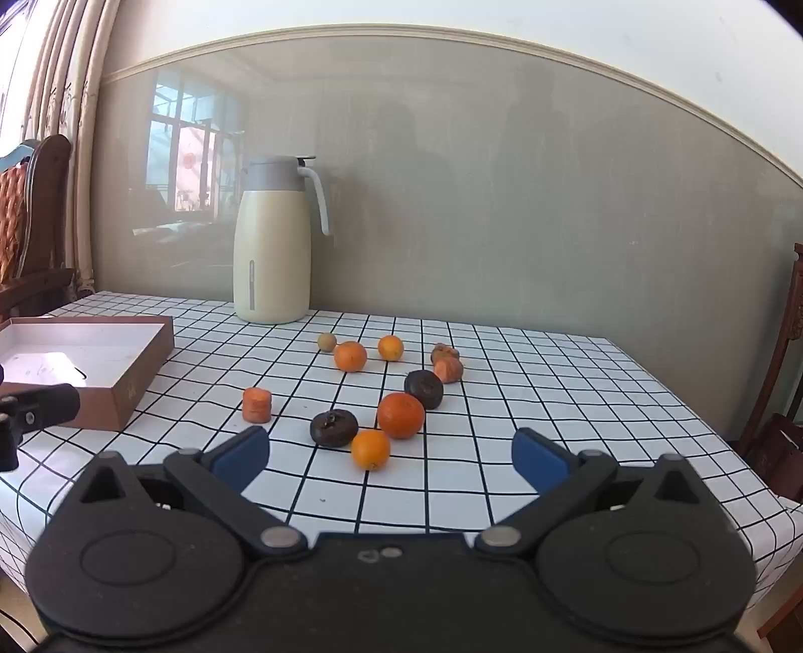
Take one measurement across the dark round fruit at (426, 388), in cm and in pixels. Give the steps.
Actual size ≈ 4.4 cm
Endpoints: (409, 373), (441, 401)
Size in the image = √((441 − 409)² + (401 − 373)²) = 43 px
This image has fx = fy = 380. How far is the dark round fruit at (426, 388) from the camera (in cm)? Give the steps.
Depth = focal length × actual size ÷ size in the image = 380 × 4.4 ÷ 43 = 38.9 cm
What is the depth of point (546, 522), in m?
0.059
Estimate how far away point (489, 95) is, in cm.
55.5
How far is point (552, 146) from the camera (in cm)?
57.5
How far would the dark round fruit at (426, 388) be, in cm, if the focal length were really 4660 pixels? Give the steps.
Depth = focal length × actual size ÷ size in the image = 4660 × 4.4 ÷ 43 = 476.8 cm
